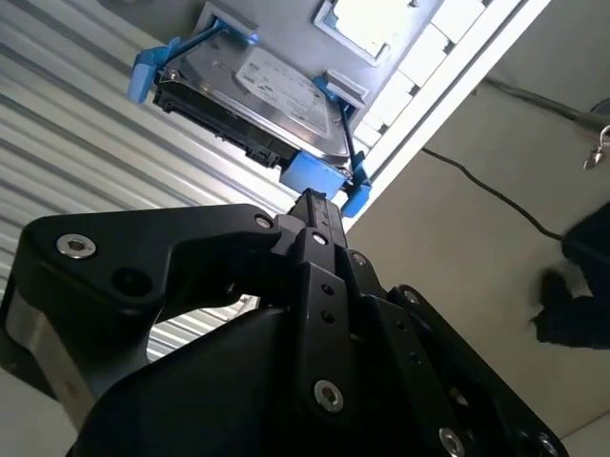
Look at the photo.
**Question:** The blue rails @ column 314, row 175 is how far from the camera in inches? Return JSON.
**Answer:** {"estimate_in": 6.9}

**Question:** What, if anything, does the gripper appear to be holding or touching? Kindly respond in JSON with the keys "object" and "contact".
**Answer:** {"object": "blue plastic part attached to the hard drive", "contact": "the gripper tip appears to be at or against it, though a firm grasp cannot be confirmed"}

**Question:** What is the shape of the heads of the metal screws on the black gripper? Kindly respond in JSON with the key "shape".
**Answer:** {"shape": "round"}

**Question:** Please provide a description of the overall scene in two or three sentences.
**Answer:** A black mechanical gripper with exposed metal screws extends toward a hard drive fitted with blue plastic parts. Beside the drive are a ridged, light-coloured surface and a grey metallic panel with a pale edge. On the right, a plain floor is visible with a dark cable and part of a person's dark clothing or footwear.

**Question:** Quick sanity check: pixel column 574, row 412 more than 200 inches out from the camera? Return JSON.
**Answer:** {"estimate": false}

